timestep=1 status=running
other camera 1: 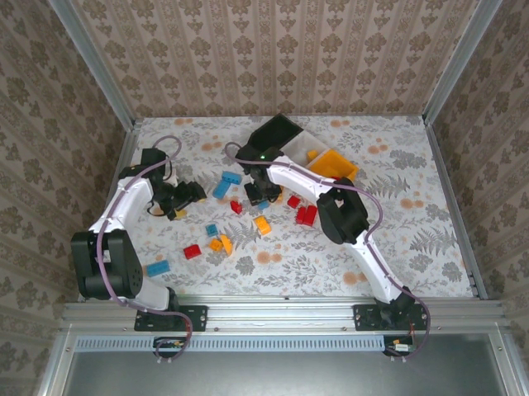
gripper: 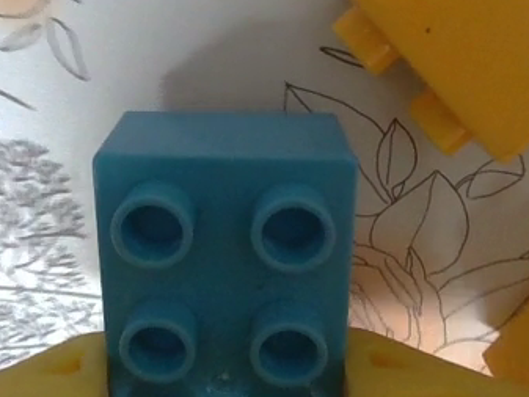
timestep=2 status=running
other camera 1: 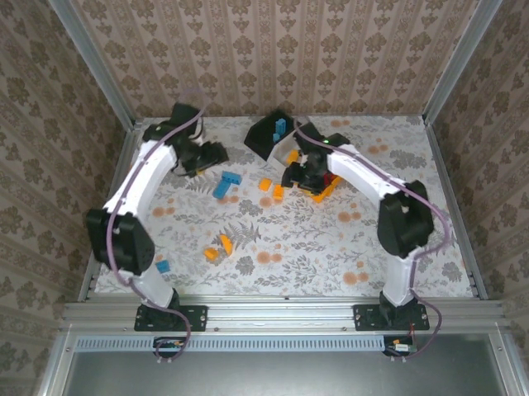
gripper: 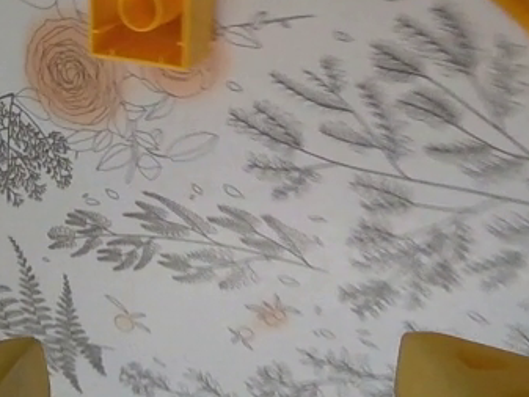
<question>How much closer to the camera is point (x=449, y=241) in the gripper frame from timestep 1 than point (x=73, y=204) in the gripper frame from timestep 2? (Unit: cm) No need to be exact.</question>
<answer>13 cm</answer>
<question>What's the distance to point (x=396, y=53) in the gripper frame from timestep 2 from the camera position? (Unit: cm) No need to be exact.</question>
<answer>17 cm</answer>
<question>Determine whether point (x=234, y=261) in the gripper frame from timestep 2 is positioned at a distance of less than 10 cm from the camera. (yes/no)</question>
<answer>no</answer>
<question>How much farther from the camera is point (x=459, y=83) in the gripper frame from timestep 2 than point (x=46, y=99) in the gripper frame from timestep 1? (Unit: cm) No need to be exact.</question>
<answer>8 cm</answer>
